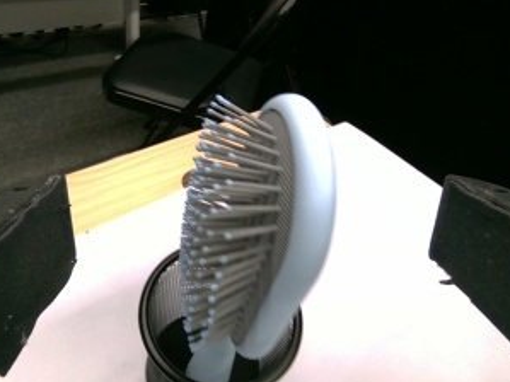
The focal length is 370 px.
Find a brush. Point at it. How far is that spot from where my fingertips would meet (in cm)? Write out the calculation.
Where the fingertips would meet: at (261, 194), depth ≈ 11.2 cm
Brush: at (256, 225), depth ≈ 11.0 cm
Forward = object depth - fingertip depth = 11.0 - 11.2 = -0.2 cm
Right of the fingertips ≈ -0.1 cm
Down from the fingertips ≈ 0.9 cm
Total distance = sqrt(forward^2 + right^2 + down^2) = sqrt((-0.2)^2 + (-0.1)^2 + 0.9^2) = 0.9 cm
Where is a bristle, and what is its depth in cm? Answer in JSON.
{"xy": [232, 208], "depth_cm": 11.0}
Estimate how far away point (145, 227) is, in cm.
35.5
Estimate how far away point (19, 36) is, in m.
1.79
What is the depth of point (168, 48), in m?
1.07
